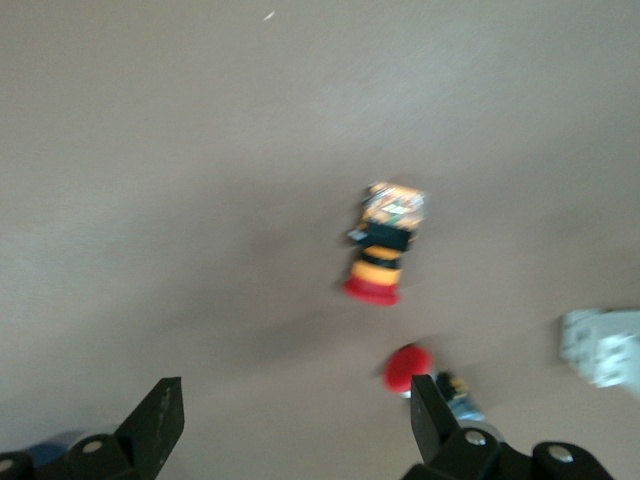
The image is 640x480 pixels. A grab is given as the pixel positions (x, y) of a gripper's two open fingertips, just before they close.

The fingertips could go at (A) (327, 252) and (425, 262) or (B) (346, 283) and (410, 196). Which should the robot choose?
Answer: A

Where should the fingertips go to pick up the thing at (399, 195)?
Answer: [[334, 230], [419, 247]]

